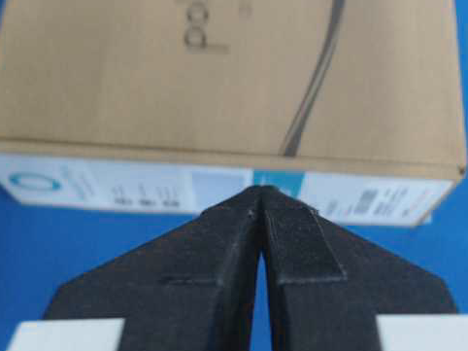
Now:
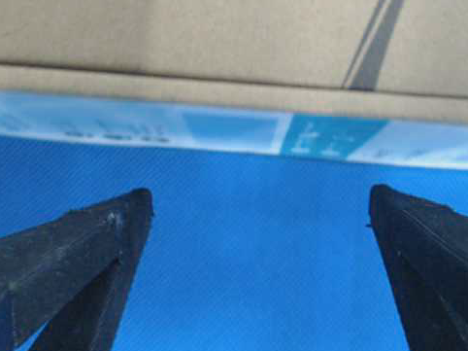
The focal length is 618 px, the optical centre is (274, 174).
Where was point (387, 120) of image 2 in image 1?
[305, 173]
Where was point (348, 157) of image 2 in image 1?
hidden
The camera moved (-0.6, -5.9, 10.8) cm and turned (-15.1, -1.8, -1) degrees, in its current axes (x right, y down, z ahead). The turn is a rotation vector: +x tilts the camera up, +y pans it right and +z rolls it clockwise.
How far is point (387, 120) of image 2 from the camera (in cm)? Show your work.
Match in image 1: (305, 173)
Lens distortion: small
With the camera's turn undone = (305, 173) rotated by (15.1, 1.8, 1) degrees = (328, 7)
Shift in y = 7 - 120 = -113 px
Pixels from centre = 7 - 174 = -167 px
Depth = (focal length * move down - pixels from centre * move ahead) / shift = (618 * (-5.9) - (-167) * 10.8) / (-113) = (-3646.2 - (-1803.6)) / (-113) = -1842.6 / (-113) = 16.3 cm
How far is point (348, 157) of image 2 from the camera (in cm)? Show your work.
Match in image 1: hidden, so can't triangulate
Depth: about 22.6 cm
